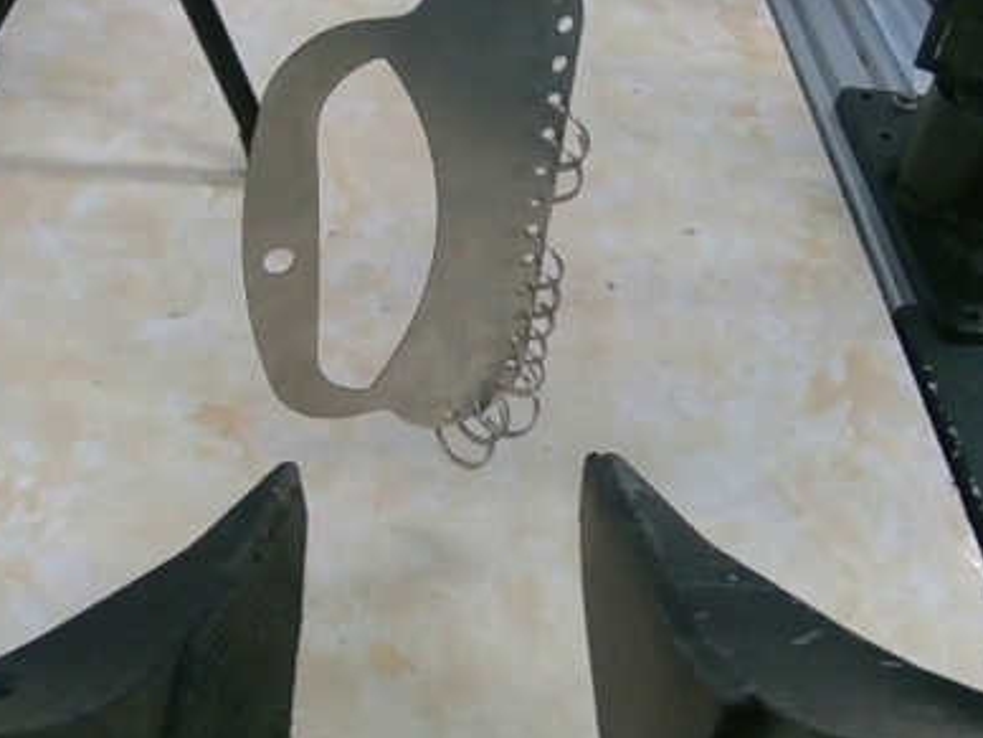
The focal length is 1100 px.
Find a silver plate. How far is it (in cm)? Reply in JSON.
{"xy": [480, 54], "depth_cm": 25.9}
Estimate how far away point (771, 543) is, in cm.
38.3
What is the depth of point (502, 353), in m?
0.31
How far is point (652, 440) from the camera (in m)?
0.41
